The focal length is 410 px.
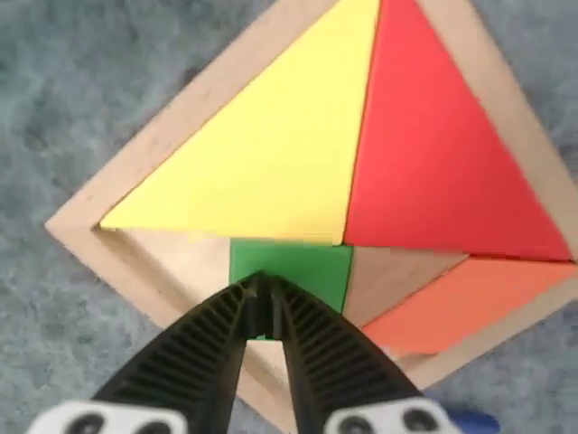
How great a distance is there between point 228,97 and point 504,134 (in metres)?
0.072

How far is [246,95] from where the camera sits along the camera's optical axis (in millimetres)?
103

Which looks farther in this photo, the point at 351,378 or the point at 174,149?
the point at 174,149

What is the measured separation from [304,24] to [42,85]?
73 mm

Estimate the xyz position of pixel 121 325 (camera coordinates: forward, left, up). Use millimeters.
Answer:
(140, 55, -38)

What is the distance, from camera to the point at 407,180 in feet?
0.362

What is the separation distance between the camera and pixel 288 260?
12.0cm

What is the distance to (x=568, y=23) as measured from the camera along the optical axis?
0.350 ft

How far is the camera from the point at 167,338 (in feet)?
0.309

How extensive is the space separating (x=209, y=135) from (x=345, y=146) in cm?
3.5

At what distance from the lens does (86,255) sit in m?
0.120

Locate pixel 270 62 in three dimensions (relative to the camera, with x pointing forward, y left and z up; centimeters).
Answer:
(10.1, 0.3, 3.6)

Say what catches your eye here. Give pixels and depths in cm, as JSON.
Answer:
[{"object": "square wooden tray", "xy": [153, 117], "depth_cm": 11.5}, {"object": "yellow triangle", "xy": [271, 154], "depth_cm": 10.8}, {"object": "red triangle", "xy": [433, 154], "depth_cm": 10.8}, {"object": "small wood-coloured triangle", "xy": [397, 276], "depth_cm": 12.2}]

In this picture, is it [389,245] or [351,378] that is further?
[389,245]

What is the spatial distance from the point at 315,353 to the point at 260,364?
57 mm

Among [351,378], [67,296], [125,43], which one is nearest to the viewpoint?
[351,378]

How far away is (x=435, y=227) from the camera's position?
116 millimetres

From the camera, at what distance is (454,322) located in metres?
0.129
